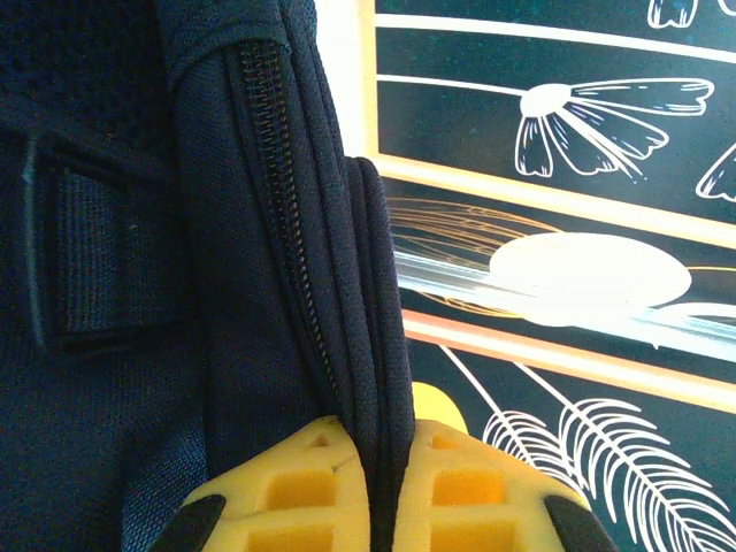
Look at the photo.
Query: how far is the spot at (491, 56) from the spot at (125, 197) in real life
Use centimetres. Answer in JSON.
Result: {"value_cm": 30.4}
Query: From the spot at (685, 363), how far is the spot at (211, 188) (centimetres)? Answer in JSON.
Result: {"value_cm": 78.8}
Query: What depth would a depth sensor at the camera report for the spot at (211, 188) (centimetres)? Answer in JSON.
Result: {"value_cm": 9.3}
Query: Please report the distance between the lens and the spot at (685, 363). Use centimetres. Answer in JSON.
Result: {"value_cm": 67.5}
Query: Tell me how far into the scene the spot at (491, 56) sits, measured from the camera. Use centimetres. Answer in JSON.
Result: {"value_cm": 32.8}
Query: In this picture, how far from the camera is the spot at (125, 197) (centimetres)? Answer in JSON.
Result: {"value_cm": 10.2}
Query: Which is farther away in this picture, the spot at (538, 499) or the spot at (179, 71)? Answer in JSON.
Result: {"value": "spot at (179, 71)"}
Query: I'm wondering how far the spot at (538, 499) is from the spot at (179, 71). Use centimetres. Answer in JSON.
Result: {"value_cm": 9.7}
